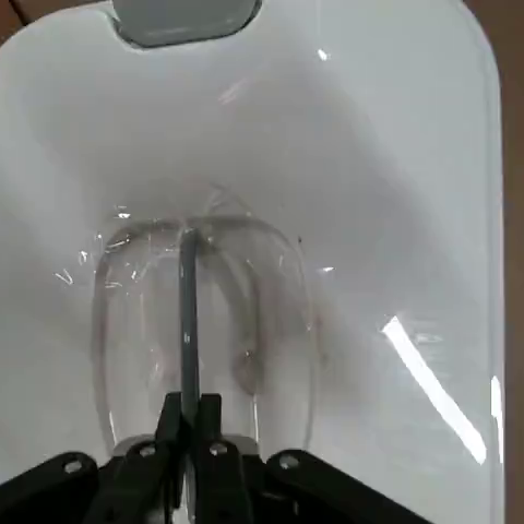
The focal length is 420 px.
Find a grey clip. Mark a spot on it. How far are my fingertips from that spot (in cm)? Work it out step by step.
Where the fingertips would meet: pixel (196, 412), depth ≈ 15.6 cm
Grey clip: pixel (185, 16), depth ≈ 17.5 cm
Forward = object depth - fingertip depth = 17.5 - 15.6 = 1.9 cm
Right of the fingertips ≈ -0.6 cm
Down from the fingertips ≈ -15.8 cm
Straight-line distance = √(forward² + right² + down²) = √(1.9² + (-0.6)² + (-15.8)²) = 15.9 cm
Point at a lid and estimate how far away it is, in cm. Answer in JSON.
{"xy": [394, 219], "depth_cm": 16.7}
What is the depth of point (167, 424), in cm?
12.7
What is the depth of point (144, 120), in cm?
18.6
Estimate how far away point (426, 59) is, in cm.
15.8
